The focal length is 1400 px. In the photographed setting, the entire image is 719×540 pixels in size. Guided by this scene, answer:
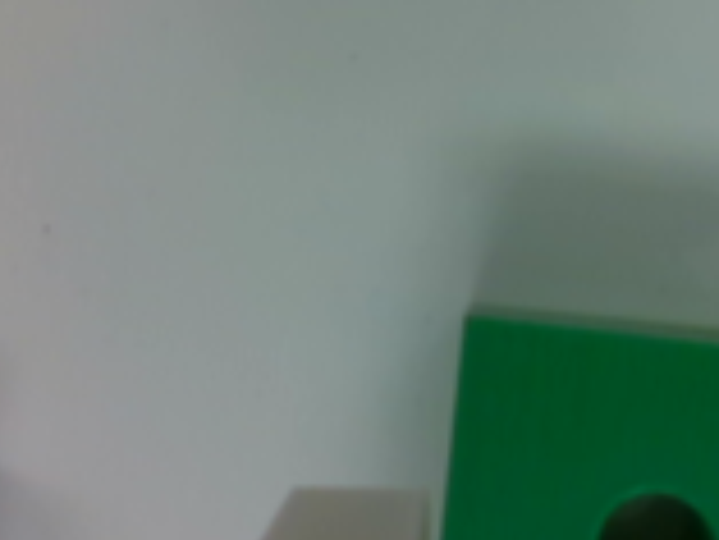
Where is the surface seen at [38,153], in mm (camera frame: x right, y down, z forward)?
(-50, -19, 228)

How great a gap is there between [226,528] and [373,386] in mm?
32

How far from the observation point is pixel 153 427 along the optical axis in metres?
0.227

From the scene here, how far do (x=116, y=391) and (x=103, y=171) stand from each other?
0.035m

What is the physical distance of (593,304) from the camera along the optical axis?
0.220 m

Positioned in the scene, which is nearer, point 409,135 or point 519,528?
point 519,528

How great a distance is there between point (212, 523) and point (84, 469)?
0.86 inches

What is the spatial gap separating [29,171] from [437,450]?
0.078m

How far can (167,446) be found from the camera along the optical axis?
22.7cm

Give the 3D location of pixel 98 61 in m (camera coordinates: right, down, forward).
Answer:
(-0.041, -0.033, 0.226)

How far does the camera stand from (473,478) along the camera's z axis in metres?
0.194

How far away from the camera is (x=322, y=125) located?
0.223 metres

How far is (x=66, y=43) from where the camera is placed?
8.91 inches

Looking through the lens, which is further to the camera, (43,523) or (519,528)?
(43,523)

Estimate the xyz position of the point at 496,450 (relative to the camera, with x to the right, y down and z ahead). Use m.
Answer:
(0.019, 0.025, 0.193)

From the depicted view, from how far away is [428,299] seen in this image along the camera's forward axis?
0.729ft

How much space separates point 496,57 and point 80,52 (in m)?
0.066

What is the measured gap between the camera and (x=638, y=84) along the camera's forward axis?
218mm

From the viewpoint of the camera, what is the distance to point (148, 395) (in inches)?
8.95

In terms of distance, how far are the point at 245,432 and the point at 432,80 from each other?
6.3cm
